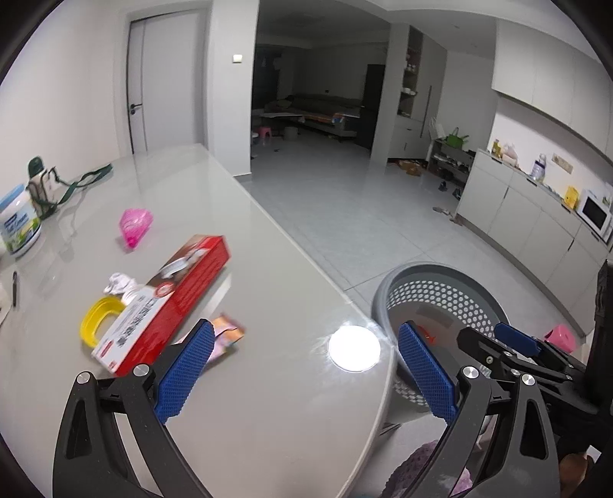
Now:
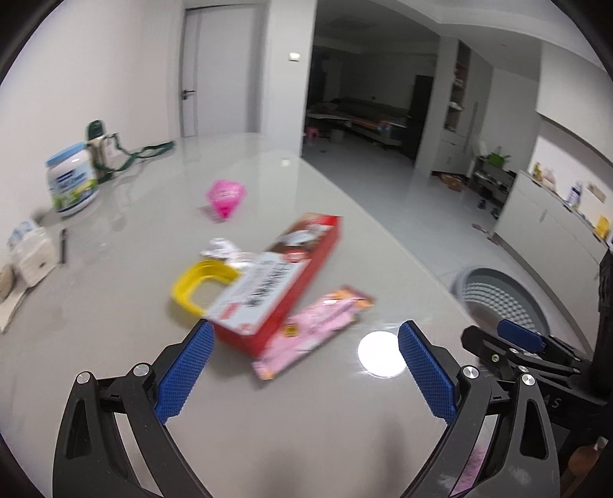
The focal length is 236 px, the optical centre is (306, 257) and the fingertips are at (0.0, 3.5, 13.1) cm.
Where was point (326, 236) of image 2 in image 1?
[201, 262]
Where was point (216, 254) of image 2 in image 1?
[113, 290]
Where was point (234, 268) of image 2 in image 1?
[125, 303]
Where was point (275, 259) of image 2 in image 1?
[148, 294]
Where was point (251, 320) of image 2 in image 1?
[117, 358]
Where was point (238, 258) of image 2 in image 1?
[130, 292]
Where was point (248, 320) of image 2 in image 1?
[115, 358]
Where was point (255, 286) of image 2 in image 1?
[127, 324]
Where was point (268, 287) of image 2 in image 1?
[134, 326]
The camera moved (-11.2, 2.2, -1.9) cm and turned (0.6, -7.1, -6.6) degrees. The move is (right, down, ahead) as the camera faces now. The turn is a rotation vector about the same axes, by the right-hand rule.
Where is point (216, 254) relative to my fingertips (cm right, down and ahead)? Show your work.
In image 1: (113, 290)
Lens distortion: too large to triangulate
Estimated depth ≈ 27.4 cm
Right of the camera ≈ -11.1 cm
Down from the camera ≈ -0.3 cm
From the fingertips = (right, down, depth) - fingertips = (-11.1, -0.3, 27.4) - (0.0, 3.5, 13.1) = (-11.1, -3.8, 14.3) cm
Would the fingertips close on that exact spot? no
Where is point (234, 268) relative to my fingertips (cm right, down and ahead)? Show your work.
In image 1: (125, 303)
Lens distortion: too large to triangulate
Estimated depth ≈ 26.2 cm
Right of the camera ≈ -8.3 cm
Down from the camera ≈ 1.3 cm
From the fingertips = (right, down, depth) - fingertips = (-8.3, 1.3, 26.2) - (0.0, 3.5, 13.1) = (-8.3, -2.2, 13.1) cm
Would the fingertips close on that exact spot? no
